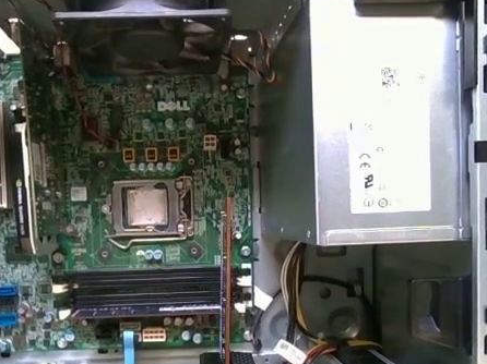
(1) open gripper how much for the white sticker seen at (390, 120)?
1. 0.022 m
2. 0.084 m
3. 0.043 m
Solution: 3
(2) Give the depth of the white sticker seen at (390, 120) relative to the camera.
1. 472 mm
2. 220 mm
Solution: 2
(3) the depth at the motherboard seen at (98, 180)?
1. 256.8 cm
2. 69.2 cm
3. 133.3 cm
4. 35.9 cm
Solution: 4
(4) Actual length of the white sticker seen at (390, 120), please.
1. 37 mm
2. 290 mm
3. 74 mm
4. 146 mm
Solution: 3
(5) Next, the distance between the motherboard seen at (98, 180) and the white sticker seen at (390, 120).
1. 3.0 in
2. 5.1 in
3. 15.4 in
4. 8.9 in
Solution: 4
